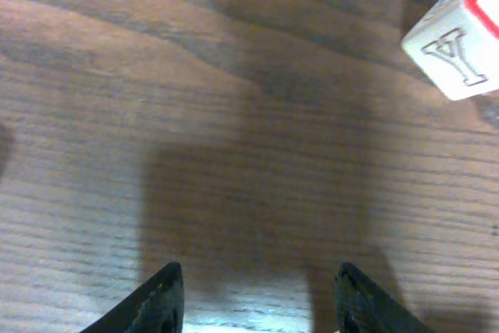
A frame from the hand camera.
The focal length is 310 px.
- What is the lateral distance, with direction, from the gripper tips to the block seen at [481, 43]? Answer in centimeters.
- right: 6.4 centimeters
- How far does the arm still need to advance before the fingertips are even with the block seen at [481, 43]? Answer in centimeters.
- 2.2 centimeters
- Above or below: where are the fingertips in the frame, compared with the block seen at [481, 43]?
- below
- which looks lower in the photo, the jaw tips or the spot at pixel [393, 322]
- the spot at pixel [393, 322]
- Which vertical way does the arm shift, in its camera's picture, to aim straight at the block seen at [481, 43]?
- up
